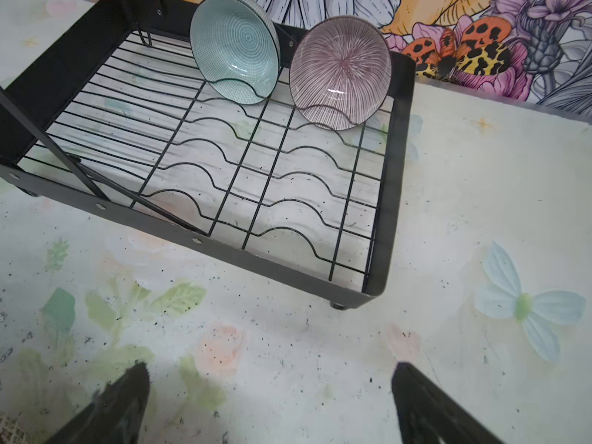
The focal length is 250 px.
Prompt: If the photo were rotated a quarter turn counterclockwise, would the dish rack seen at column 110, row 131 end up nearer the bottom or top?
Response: bottom

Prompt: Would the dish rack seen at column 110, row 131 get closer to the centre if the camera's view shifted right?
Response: no

